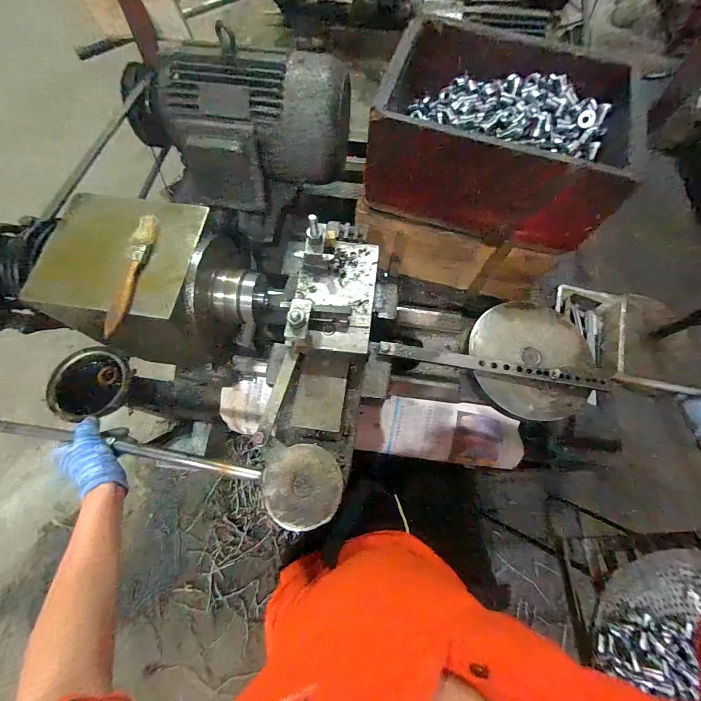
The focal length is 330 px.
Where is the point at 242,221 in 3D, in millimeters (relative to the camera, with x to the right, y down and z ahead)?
(-207, -246, 633)

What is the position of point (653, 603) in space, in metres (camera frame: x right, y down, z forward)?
(0.510, 0.427, 0.558)

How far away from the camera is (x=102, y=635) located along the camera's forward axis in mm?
332

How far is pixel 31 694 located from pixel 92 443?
240 millimetres

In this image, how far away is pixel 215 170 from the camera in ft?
1.885

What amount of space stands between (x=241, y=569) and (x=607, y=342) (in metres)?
1.262

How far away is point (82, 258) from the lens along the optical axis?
16.32 inches

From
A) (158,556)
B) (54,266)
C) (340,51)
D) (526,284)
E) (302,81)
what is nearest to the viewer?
(54,266)

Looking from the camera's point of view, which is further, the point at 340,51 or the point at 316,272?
the point at 340,51

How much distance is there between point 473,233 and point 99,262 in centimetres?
56.3

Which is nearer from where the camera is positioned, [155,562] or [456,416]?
[456,416]

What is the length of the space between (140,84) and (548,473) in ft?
3.378

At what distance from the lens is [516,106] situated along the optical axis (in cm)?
48.9

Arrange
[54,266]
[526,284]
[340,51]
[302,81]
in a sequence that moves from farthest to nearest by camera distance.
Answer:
[340,51], [526,284], [302,81], [54,266]

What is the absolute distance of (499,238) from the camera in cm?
55.9

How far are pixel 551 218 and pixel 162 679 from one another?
1.613 metres

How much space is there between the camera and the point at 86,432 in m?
0.441

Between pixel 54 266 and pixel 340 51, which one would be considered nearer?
pixel 54 266

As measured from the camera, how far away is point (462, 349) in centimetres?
54.7

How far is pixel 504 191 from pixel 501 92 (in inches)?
6.01

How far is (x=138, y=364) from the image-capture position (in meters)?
0.613

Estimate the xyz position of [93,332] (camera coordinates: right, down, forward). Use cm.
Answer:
(-33.6, -2.3, 43.3)

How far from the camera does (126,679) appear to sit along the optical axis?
3.305 feet
